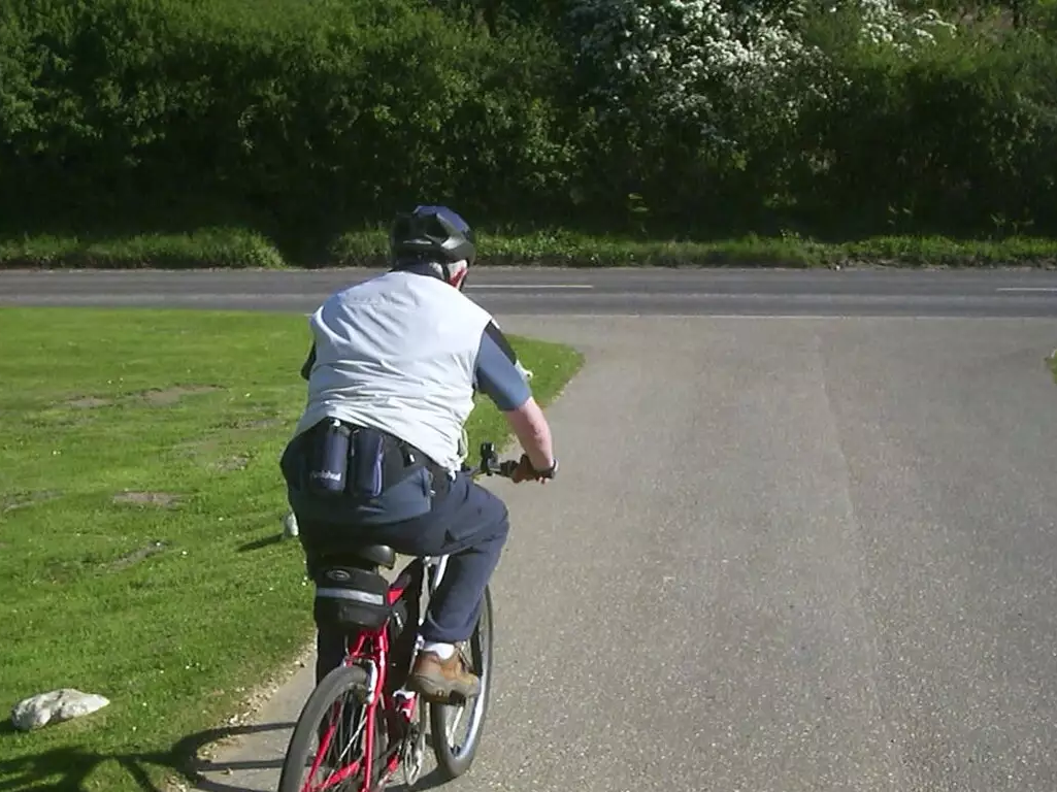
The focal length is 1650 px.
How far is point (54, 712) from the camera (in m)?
6.359
